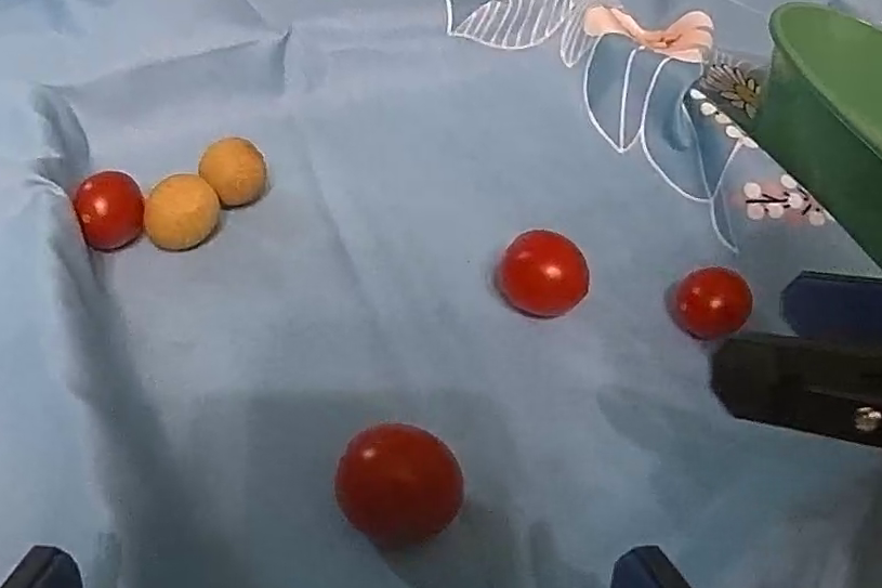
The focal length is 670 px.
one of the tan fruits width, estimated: 2.7 centimetres
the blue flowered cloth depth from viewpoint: 27.7 centimetres
